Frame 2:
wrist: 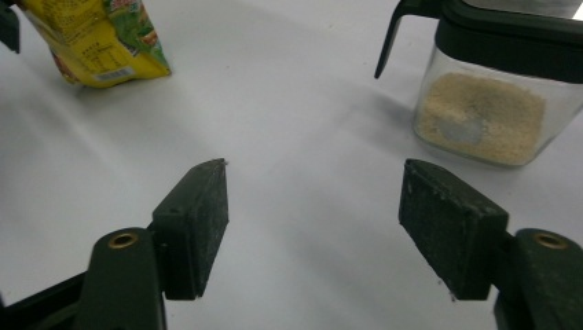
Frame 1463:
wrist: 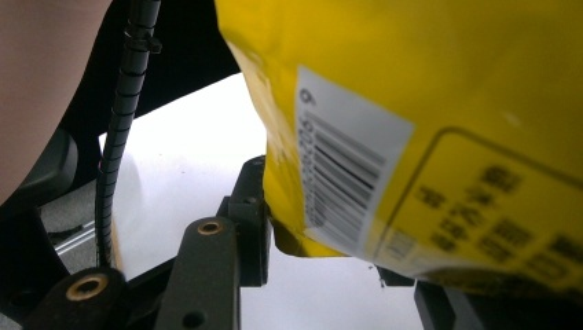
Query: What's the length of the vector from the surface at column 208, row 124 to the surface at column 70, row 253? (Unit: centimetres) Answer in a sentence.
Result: I'd say 105.7 cm.
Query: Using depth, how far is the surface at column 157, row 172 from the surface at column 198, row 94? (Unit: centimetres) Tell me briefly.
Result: ~12.8 cm
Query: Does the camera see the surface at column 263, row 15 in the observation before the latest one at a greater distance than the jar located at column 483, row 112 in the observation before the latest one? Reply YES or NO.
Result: YES
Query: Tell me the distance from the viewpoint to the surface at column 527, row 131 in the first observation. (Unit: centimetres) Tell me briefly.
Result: About 15.3 cm from the camera.
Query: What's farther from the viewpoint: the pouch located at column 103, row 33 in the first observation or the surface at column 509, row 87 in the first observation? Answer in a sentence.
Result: The pouch located at column 103, row 33 in the first observation is the more distant one.
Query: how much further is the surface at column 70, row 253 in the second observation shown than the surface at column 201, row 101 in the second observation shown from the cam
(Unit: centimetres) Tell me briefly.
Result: About 68.4 cm further away.
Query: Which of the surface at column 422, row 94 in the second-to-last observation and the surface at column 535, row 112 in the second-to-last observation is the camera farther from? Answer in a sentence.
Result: The farther one is the surface at column 422, row 94 in the second-to-last observation.
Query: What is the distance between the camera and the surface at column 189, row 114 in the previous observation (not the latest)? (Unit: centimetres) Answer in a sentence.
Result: It's about 23.9 cm away.
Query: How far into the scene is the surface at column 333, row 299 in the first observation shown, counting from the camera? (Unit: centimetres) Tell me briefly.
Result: Looks like 14.8 cm.
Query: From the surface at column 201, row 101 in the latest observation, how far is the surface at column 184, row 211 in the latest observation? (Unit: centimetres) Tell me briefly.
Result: About 16.1 cm.
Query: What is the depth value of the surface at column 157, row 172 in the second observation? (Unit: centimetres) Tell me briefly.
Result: Estimated at 29.3 cm.
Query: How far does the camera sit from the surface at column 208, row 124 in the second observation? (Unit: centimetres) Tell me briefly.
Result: Estimated at 33.0 cm.
